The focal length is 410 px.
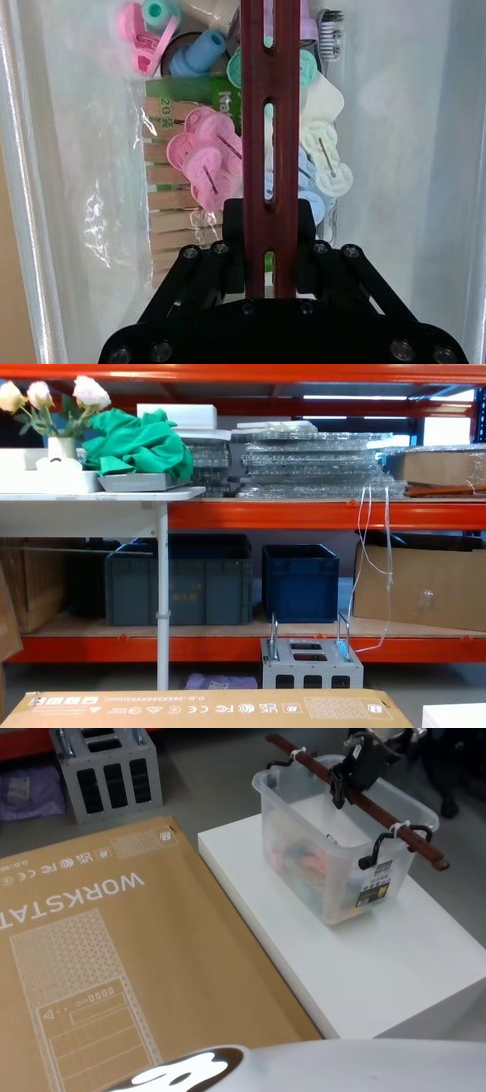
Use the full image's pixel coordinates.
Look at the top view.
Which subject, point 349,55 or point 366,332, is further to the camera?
point 349,55

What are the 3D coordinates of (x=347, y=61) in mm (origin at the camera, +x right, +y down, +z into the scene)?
(75, -86, 290)

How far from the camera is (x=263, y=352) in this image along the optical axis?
0.360 ft

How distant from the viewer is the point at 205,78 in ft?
0.906

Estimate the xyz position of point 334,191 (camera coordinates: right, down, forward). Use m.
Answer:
(0.063, 0.006, 0.283)

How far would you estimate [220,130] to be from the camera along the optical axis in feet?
0.875

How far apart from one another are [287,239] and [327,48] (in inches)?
6.77

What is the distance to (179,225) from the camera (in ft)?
0.960

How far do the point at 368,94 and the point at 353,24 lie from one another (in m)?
0.050

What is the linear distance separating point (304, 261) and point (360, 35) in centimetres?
19.2

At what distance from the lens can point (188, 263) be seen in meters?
0.150

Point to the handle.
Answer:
(268, 74)

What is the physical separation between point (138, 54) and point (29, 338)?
0.338 metres

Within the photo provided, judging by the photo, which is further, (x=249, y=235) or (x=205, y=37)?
(x=205, y=37)

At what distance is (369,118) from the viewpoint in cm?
30.2

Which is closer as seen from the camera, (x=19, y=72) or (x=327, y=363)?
(x=327, y=363)

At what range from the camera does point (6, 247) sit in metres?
0.393

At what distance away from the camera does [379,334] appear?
0.377 feet
